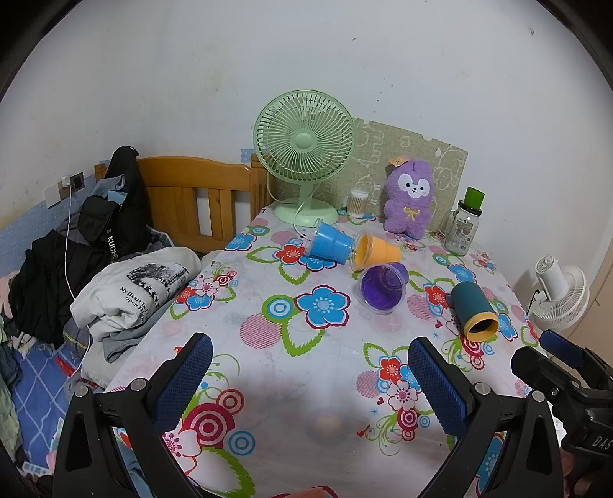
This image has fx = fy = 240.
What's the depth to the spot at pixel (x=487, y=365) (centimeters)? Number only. 26.9
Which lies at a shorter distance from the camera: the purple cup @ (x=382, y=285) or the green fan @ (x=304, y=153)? purple cup
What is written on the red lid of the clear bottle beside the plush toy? The lid of the clear bottle is green, not red.
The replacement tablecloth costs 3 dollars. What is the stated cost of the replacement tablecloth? The replacement tablecloth costs 3 dollars.
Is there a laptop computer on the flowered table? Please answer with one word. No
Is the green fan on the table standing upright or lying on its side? Standing upright
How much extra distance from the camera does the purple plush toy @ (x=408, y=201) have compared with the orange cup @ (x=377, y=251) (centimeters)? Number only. 15.7
